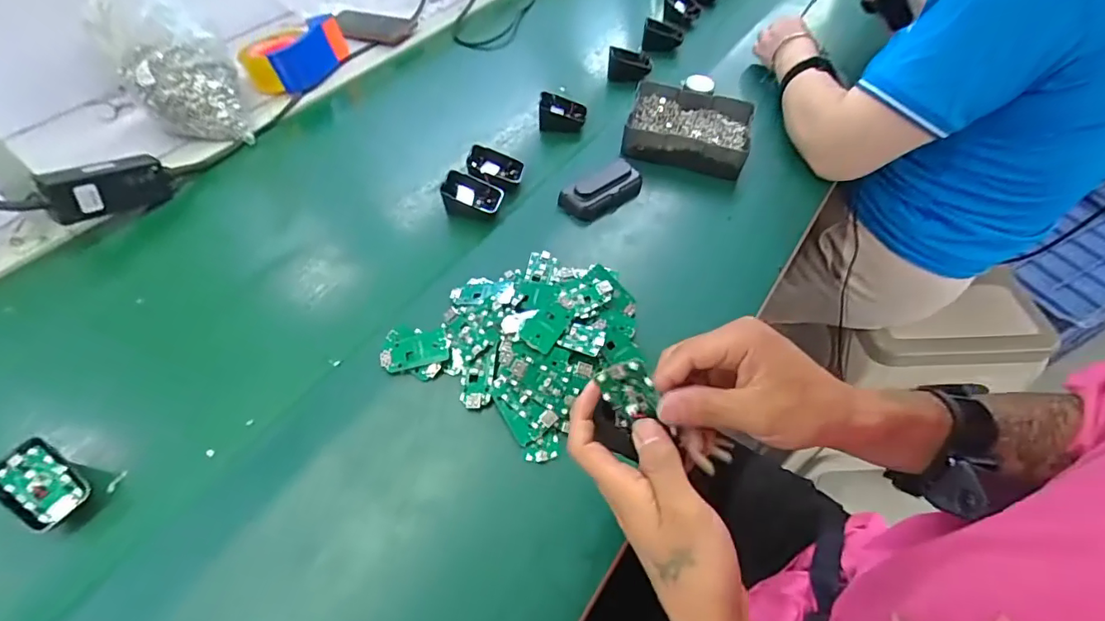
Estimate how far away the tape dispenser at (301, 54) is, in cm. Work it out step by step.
Opposite edges: (250, 79), (345, 37)
Physical size ≈ 16.0 cm
Apparent size = √((345 − 250)² + (79 − 37)²) = 104 px
Focal length ≈ 500 px
Depth = focal length × physical size ÷ apparent size = 500 × 16.0 ÷ 104 = 76.9 cm
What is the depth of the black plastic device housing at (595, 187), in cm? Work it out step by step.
Opposite edges: (564, 212), (639, 172)
Physical size ≈ 10.3 cm
Apparent size = √((639 − 564)² + (212 − 172)²) = 85 px
Depth = focal length × physical size ÷ apparent size = 500 × 10.3 ÷ 85 = 60.6 cm
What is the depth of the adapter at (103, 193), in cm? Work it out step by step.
Opposite edges: (45, 201), (171, 176)
Physical size ≈ 14.7 cm
Apparent size = √((171 − 45)² + (201 − 176)²) = 128 px
Depth = focal length × physical size ÷ apparent size = 500 × 14.7 ÷ 128 = 57.4 cm
